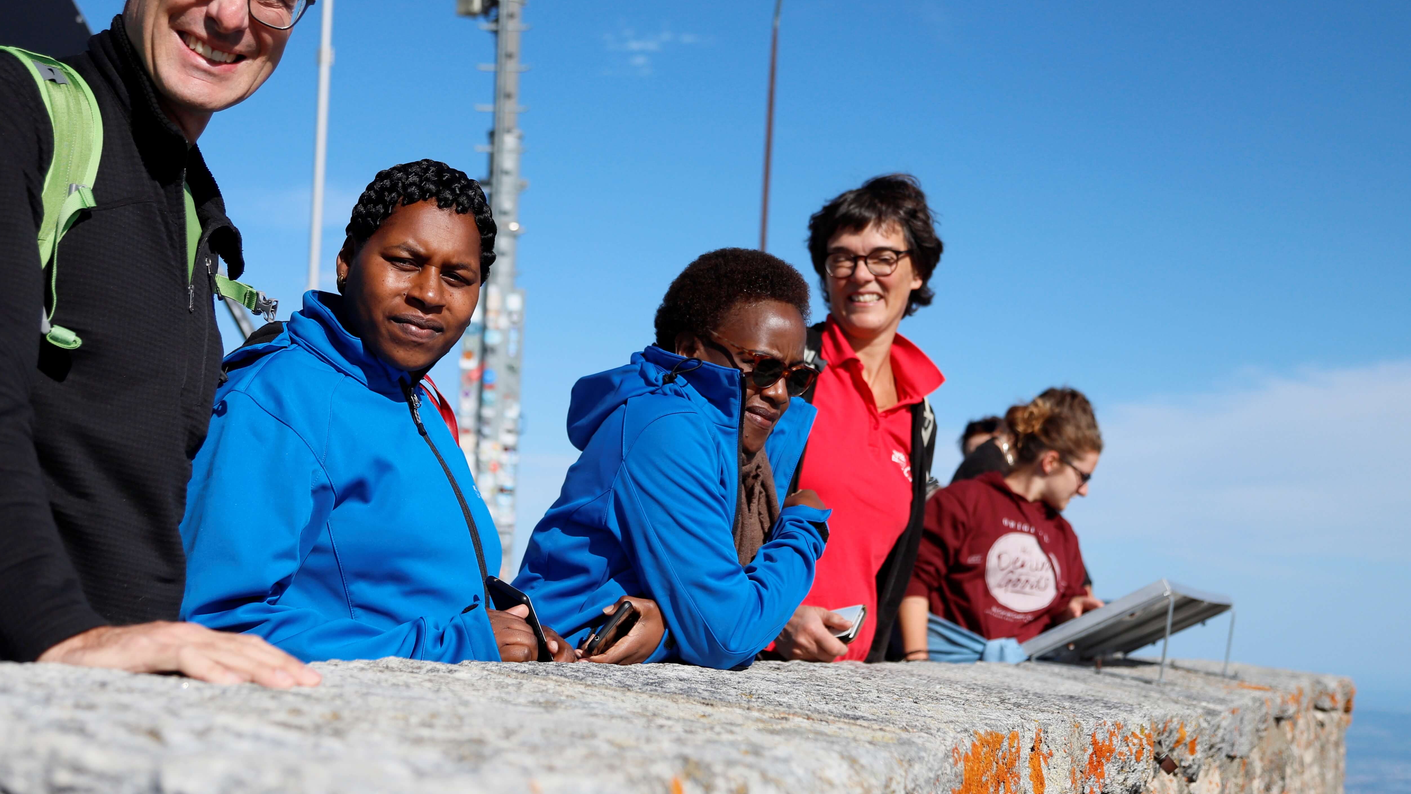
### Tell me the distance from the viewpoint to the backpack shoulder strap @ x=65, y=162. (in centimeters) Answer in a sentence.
I'd say 142 cm.

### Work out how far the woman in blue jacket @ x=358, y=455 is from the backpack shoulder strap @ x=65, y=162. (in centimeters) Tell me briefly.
Approximately 41 cm.

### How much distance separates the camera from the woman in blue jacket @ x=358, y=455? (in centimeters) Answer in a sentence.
The camera is 168 cm from the woman in blue jacket @ x=358, y=455.

